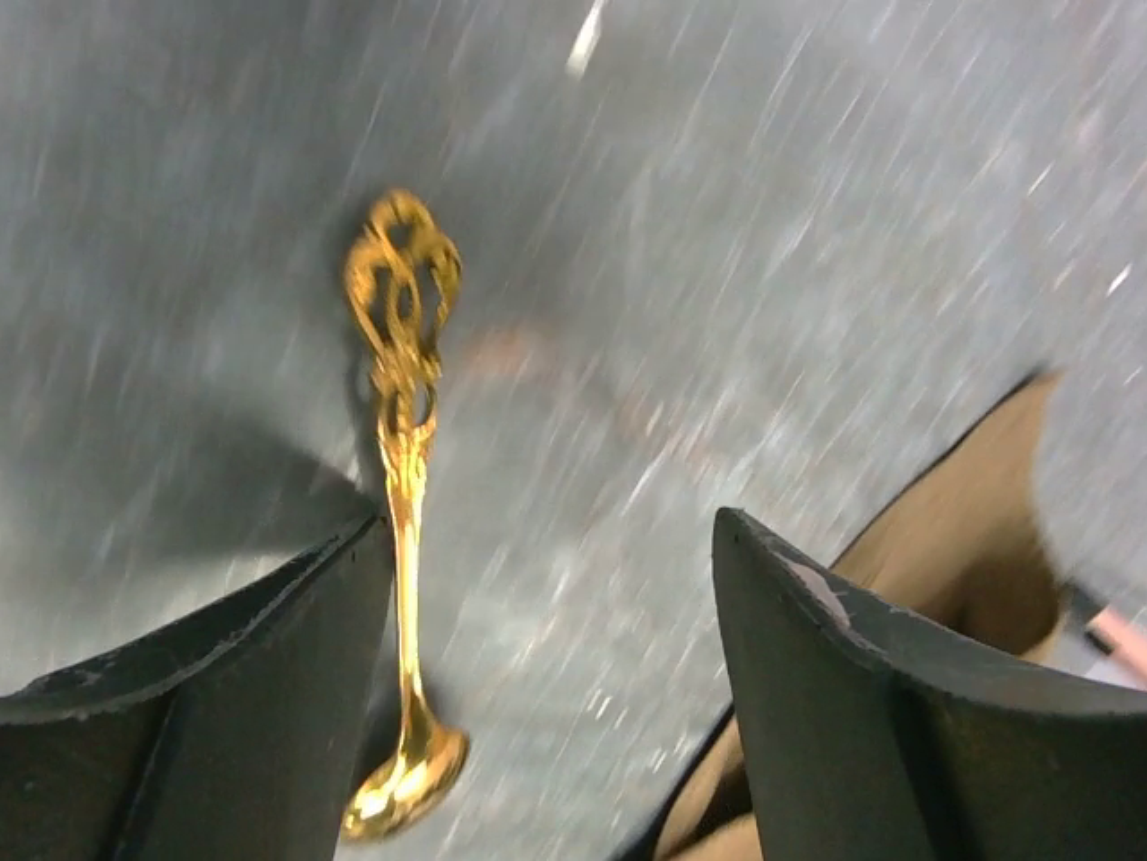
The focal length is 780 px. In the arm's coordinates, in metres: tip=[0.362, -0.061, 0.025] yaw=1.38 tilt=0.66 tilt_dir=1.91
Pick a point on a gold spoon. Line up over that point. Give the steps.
Gold spoon: at (411, 781)
Where the gripper would land: (492, 480)
Gap right in the image: about -0.027 m
Gap up in the image: about -0.081 m
Image right, in the arm's axes = (cos(yaw), sin(yaw)) = (cos(1.38), sin(1.38)) = (0.190, 0.982)
Image up, in the arm's axes = (-sin(yaw), cos(yaw)) = (-0.982, 0.190)
Move = gap right * image right + gap up * image up = -0.027 * (0.190, 0.982) + (-0.081) * (-0.982, 0.190) = (0.074, -0.042) m
Target = tip + move = (0.362, -0.061) + (0.074, -0.042) = (0.436, -0.103) m
Distance to move = sqrt(0.074^2 + (-0.042)^2) = 0.085 m
Lined up before the move (within 0.02 m)? 0.085 >= 0.02, so no
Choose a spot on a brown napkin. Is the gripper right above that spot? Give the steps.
Brown napkin: at (950, 556)
Where the gripper would land: (492, 480)
Gap right in the image: about 0.228 m
Gap up in the image: about -0.134 m
Image right, in the arm's axes = (cos(yaw), sin(yaw)) = (cos(1.38), sin(1.38)) = (0.190, 0.982)
Image up, in the arm's axes = (-sin(yaw), cos(yaw)) = (-0.982, 0.190)
Move = gap right * image right + gap up * image up = 0.228 * (0.190, 0.982) + (-0.134) * (-0.982, 0.190) = (0.175, 0.198) m
Target = tip + move = (0.362, -0.061) + (0.175, 0.198) = (0.537, 0.137) m
Distance to move = sqrt(0.175^2 + 0.198^2) = 0.264 m
Lined up (within 0.02 m)? 0.264 >= 0.02, so no
